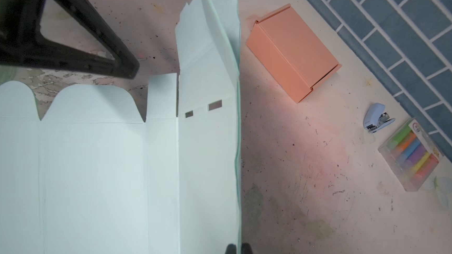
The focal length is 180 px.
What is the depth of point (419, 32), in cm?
36.7
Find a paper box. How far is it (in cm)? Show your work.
Position in the image: (283, 43)
Endpoints: (262, 17), (319, 85)
Size in the image = sqrt((319 - 262)**2 + (85 - 17)**2) = 89 px
Actual size ~ 15.3 cm
Depth = focal length * actual size / size in the image = 180 * 15.3 / 89 = 30.9 cm
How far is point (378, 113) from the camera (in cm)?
36.5
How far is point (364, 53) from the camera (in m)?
0.454
